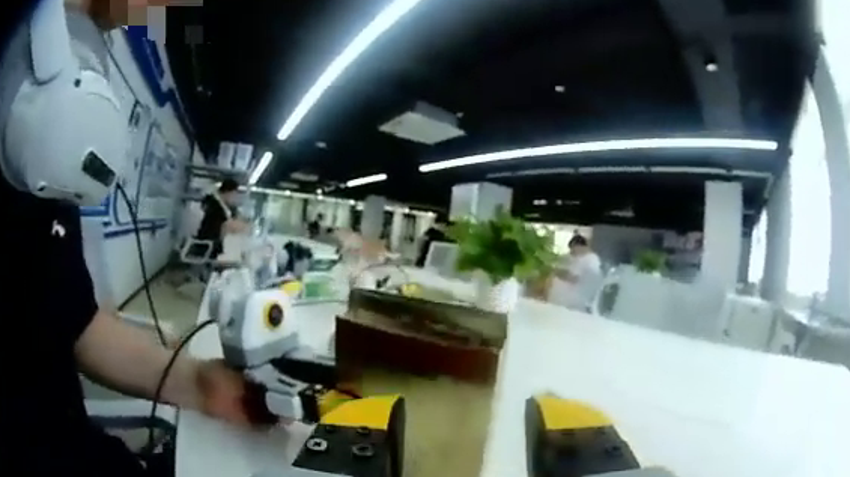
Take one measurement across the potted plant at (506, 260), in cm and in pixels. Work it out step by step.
True span ≈ 28.5 cm
Opposite edges: (467, 270), (553, 249)
Apparent span = √((553 - 467)² + (270 - 249)²) = 89 px
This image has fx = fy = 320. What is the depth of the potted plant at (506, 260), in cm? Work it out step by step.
Distance = focal length × true span / apparent span = 320 × 28.5 / 89 = 102.5 cm
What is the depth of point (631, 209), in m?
4.917
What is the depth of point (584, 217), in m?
5.356
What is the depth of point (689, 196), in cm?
434.6
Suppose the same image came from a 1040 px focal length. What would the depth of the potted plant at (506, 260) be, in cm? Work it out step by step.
Distance = focal length × true span / apparent span = 1040 × 28.5 / 89 = 333.0 cm
